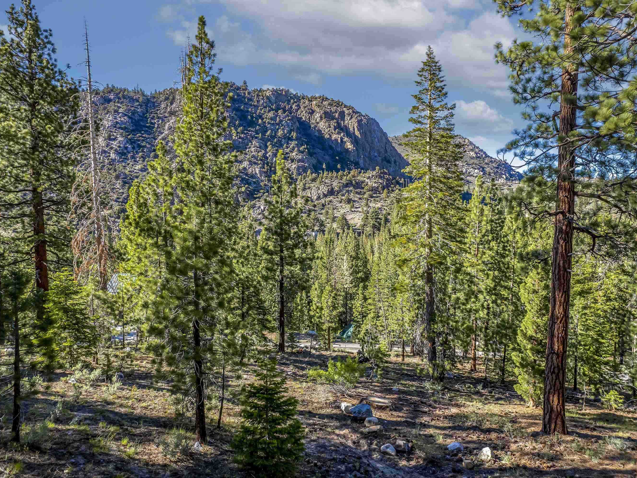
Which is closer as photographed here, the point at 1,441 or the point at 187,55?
the point at 1,441

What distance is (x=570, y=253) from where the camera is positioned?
7.67m

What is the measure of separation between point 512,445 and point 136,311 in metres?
13.3

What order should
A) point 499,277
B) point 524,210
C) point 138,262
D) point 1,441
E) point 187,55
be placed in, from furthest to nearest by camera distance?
1. point 499,277
2. point 138,262
3. point 187,55
4. point 524,210
5. point 1,441

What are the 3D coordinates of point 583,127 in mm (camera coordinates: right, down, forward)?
(4474, -1884, 5600)

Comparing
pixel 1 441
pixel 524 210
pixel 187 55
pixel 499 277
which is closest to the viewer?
pixel 1 441

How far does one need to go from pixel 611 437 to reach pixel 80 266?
19.1m

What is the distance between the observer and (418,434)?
384 inches

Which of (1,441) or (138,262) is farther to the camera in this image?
(138,262)

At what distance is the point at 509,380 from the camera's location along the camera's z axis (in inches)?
903

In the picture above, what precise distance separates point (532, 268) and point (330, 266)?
2048 inches

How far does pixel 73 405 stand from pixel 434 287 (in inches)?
549

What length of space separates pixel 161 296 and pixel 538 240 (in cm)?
2605

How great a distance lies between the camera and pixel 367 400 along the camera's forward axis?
12.4m

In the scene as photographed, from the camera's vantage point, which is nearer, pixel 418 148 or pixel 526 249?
pixel 418 148

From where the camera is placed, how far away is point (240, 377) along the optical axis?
7575 millimetres

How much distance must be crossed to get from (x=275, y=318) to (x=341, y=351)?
6957 mm

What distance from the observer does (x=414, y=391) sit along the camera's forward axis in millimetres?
15584

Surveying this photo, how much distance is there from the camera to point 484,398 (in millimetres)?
15781

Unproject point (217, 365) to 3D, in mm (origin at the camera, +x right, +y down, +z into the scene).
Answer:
(-2415, 3004, 7753)

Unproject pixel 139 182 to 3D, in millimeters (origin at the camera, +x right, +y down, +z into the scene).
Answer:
(-8112, -2542, 14671)

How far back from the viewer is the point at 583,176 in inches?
275

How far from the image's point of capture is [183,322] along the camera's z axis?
715 cm
